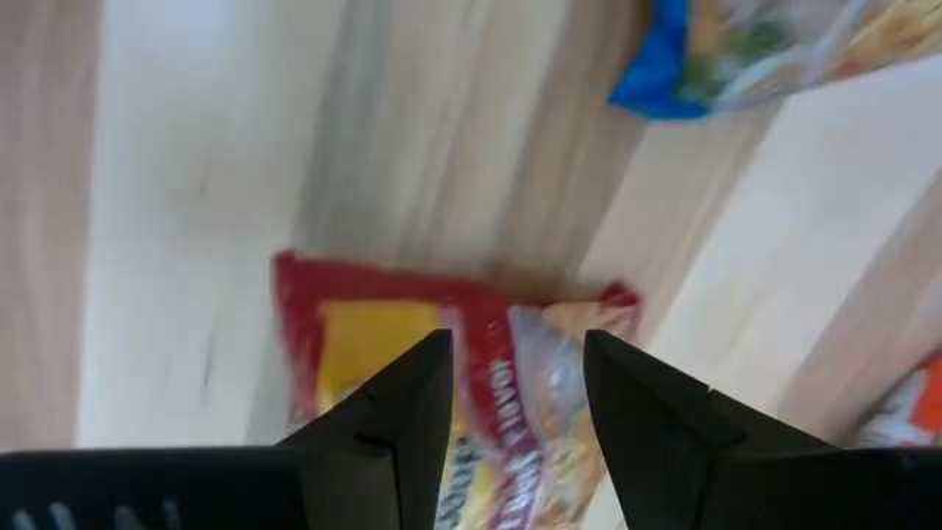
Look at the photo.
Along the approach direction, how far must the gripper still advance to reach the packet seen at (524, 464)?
Roughly 1.4cm ahead of the tips.
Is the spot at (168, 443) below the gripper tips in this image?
Yes.
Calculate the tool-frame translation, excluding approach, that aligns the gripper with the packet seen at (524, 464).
It's 0.4cm to the right and 4.5cm down.
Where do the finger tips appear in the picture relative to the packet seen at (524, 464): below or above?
The finger tips appear above the packet seen at (524, 464) in the picture.
